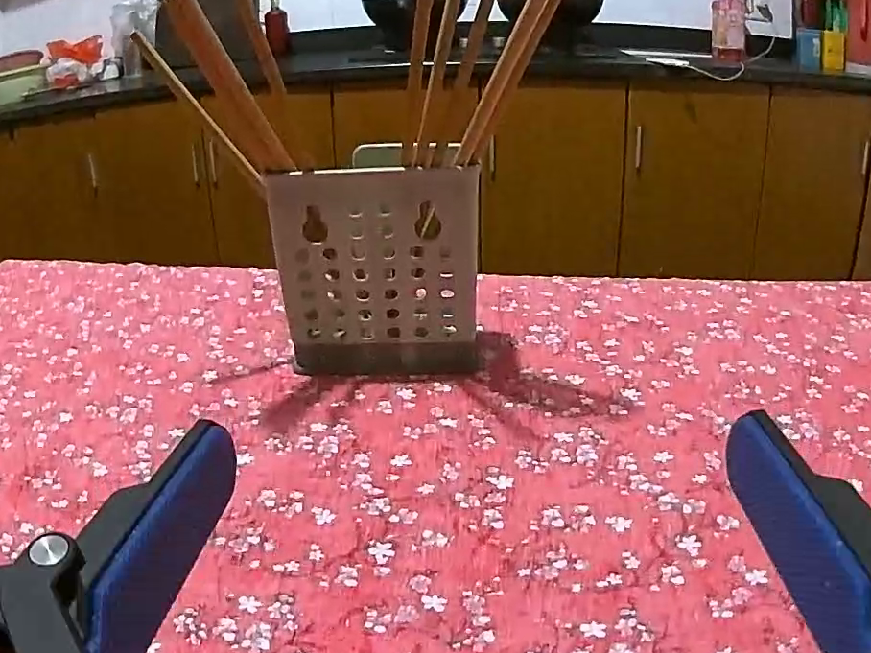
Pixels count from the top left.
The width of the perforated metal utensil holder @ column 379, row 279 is 129 mm.
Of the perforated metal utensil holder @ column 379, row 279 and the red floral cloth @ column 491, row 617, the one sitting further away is the perforated metal utensil holder.
